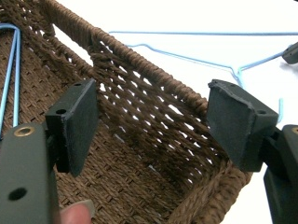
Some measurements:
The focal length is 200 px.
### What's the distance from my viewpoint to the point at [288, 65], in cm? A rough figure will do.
35 cm

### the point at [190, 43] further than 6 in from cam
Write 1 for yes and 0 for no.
1

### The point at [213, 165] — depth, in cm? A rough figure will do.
14 cm

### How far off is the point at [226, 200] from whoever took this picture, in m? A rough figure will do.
0.09 m

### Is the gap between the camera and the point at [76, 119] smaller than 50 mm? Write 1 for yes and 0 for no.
0

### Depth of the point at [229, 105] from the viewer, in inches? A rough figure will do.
4 in

